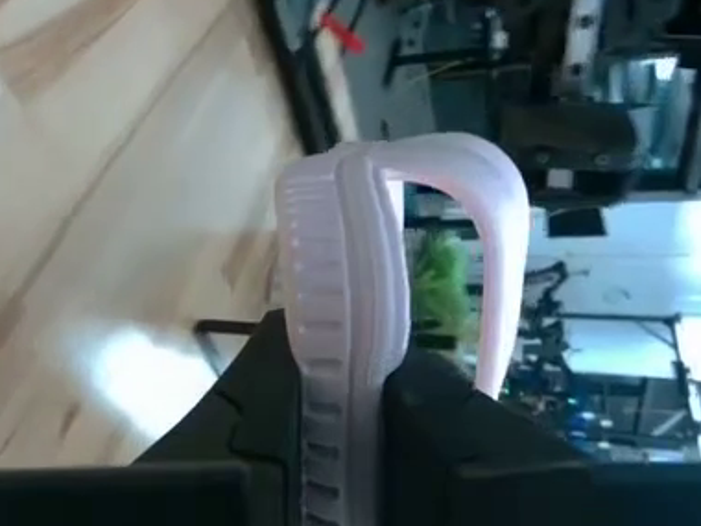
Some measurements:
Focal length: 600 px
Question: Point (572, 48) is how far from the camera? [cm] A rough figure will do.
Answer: 28

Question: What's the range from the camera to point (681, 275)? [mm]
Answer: 4504

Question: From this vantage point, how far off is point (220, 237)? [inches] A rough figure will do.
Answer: 18

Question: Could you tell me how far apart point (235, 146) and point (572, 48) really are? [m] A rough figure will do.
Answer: 0.27

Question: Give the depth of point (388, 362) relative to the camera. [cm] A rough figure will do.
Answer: 8

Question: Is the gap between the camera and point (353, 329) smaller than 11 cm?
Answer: Yes.

